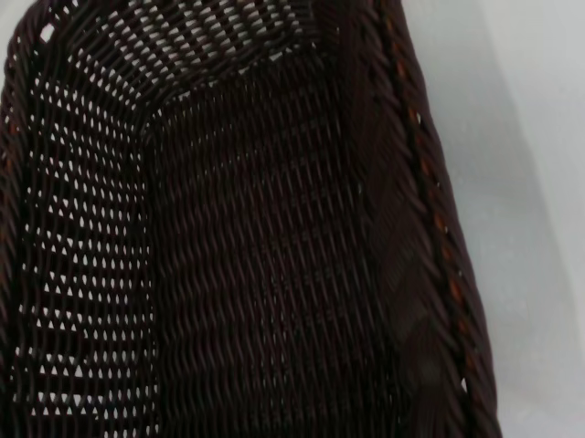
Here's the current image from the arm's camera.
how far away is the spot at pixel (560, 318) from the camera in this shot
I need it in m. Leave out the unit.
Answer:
0.248
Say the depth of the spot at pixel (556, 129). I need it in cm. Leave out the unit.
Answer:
27.9
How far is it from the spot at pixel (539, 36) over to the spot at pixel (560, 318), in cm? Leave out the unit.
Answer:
15.0
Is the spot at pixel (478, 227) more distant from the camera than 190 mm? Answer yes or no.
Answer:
yes
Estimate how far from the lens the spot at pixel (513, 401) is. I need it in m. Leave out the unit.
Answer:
0.246
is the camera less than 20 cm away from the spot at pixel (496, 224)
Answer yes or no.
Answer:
no
